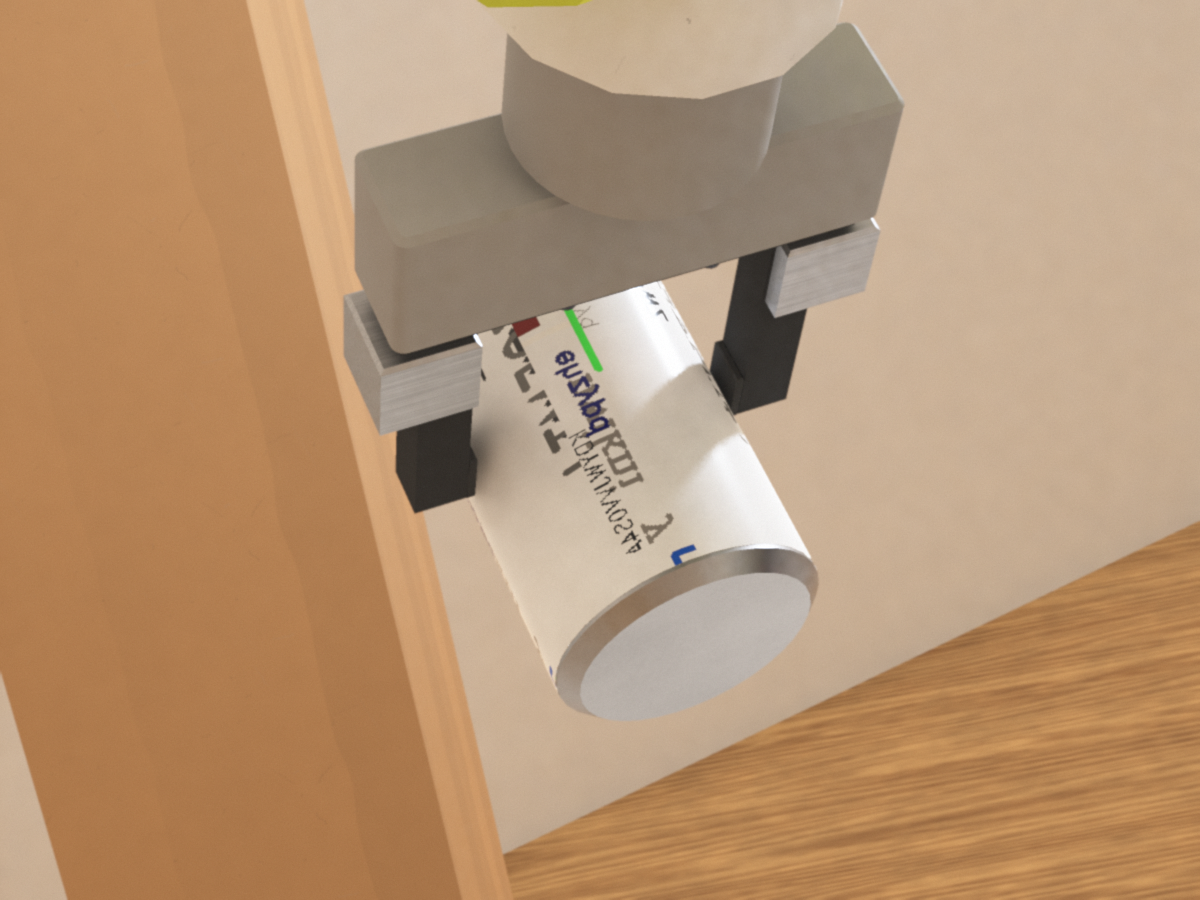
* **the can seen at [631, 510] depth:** 0.59 m
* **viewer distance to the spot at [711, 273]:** 3.11 m
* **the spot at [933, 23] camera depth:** 3.23 m
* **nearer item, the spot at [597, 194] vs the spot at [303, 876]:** the spot at [597, 194]
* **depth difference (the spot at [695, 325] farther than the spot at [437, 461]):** 2.51 m
